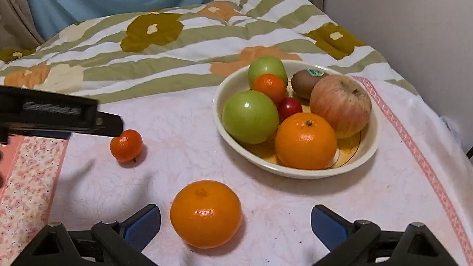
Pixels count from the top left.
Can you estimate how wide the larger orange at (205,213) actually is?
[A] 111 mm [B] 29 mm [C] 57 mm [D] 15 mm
[C] 57 mm
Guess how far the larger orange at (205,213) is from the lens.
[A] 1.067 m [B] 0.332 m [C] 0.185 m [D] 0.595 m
[C] 0.185 m
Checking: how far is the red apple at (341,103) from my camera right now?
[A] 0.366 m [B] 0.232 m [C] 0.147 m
[B] 0.232 m
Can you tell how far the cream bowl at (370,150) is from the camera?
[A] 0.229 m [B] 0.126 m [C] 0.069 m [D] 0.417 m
[A] 0.229 m
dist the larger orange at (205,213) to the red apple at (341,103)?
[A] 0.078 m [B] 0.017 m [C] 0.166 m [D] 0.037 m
[C] 0.166 m
